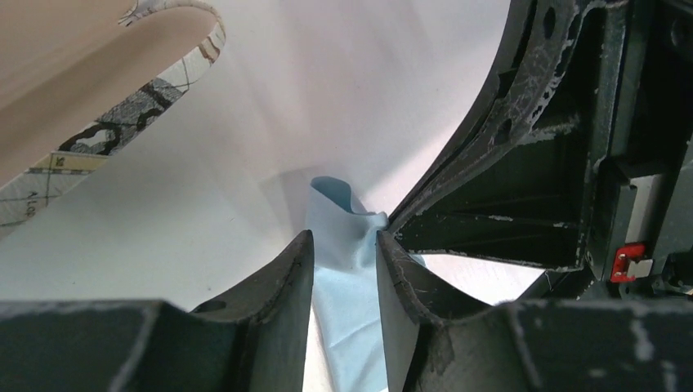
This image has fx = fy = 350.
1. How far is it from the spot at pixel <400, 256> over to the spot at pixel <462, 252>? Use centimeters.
Close to 5.2cm.
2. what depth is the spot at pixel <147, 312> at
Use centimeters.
Somewhere near 3.3cm.
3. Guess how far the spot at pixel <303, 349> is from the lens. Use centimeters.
About 11.0cm.
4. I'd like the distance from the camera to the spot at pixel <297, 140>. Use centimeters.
Estimated at 18.8cm.
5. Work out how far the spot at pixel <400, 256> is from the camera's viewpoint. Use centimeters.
It's roughly 11.3cm from the lens.
